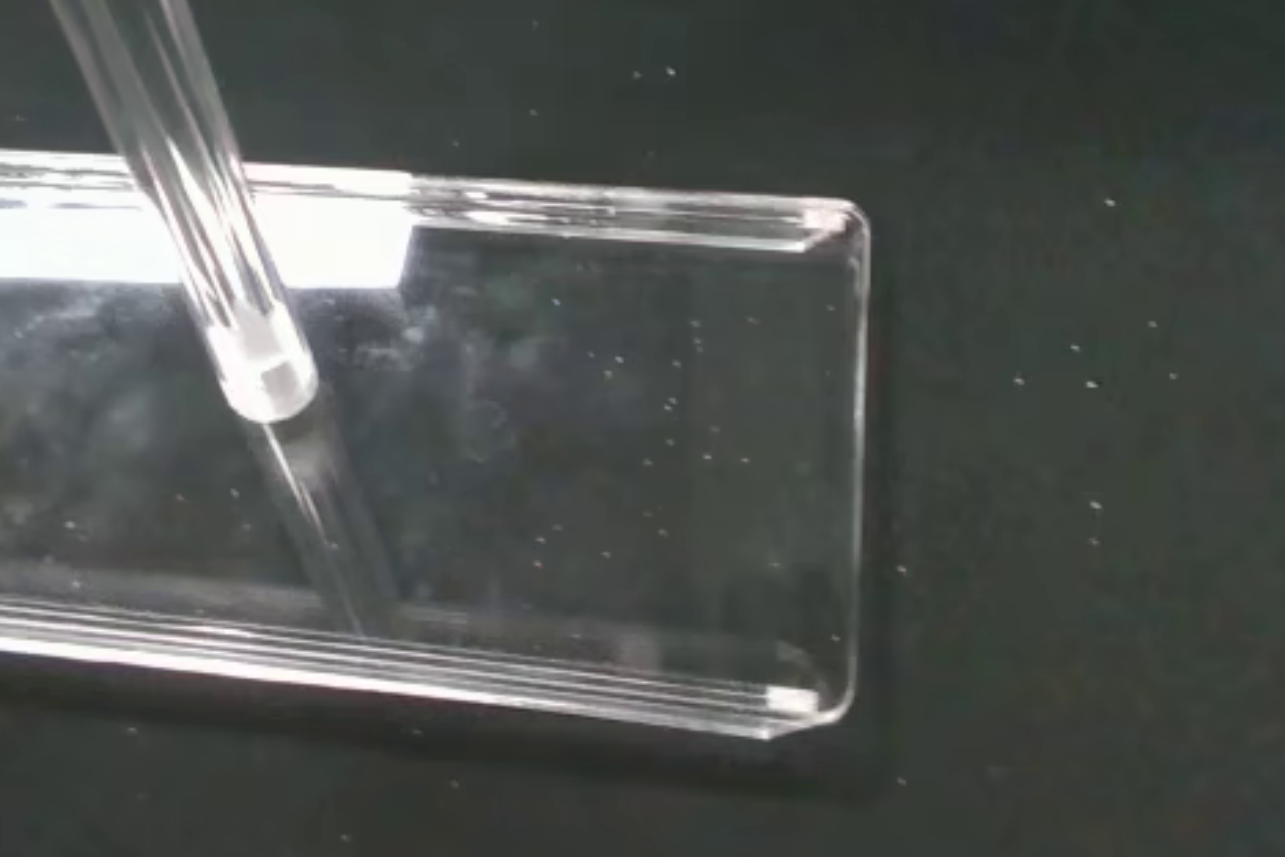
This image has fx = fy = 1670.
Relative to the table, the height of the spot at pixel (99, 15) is 4.1 inches.
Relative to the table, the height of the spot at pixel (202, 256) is 2.0 inches.
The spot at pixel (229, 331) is 1.2 inches above the table.
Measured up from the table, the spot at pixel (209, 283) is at 1.7 inches.
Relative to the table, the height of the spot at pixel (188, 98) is 3.3 inches.
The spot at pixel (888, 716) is 0.0 inches above the table.
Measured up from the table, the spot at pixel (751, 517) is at 0.0 inches.
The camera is 9.6 inches above the table.
